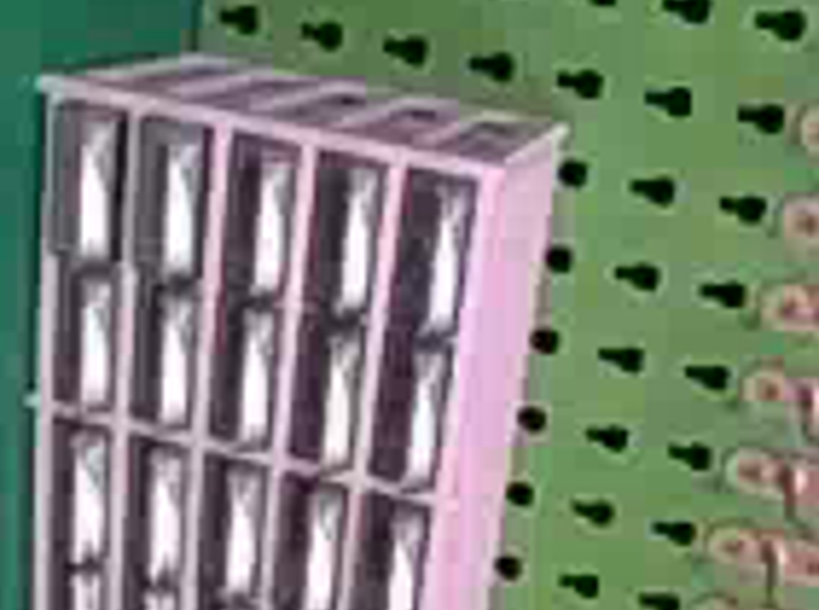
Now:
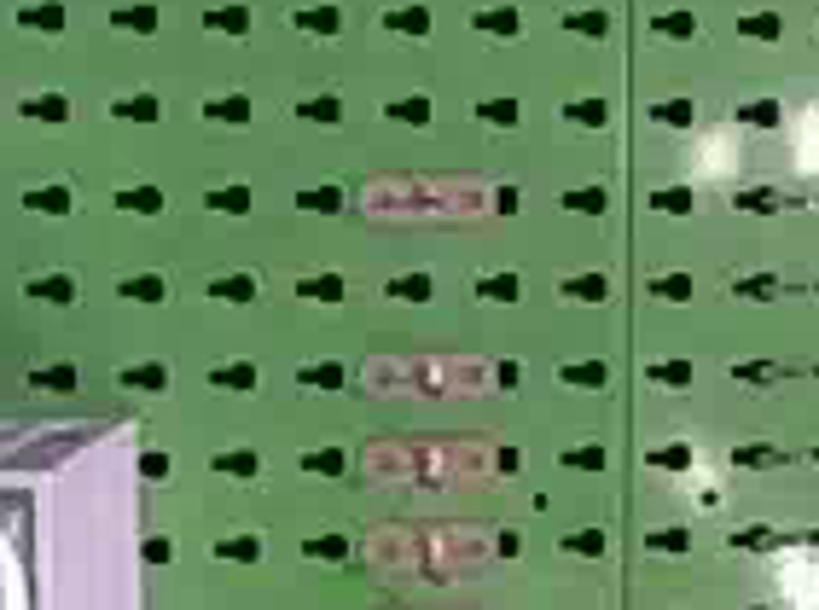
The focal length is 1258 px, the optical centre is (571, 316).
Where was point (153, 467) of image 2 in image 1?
[572, 176]
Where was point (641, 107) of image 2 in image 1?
out of view
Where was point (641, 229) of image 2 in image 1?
out of view
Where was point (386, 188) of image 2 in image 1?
out of view
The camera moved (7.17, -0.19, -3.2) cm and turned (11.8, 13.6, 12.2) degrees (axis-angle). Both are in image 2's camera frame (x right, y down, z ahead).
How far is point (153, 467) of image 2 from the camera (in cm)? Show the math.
In image 1: (572, 176)
Lens distortion: small
With the camera's turn undone = (572, 176) rotated by (-11.8, -13.6, -12.2) degrees = (266, 471)
Parallax in x = 266 - 153 = 113 px
Pixels from centre = 266 - 571 = -305 px
Depth = (focal length · move right - pixels from centre · move ahead) / parallax = (1258 · 7.17 - (-305) · (-3.2)) / 113 = (9019.86 - 976) / 113 = 8043.86 / 113 = 71.2 cm
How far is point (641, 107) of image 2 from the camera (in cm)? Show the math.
In image 1: out of view, so can't triangulate
Estimated depth ≈ 71.3 cm
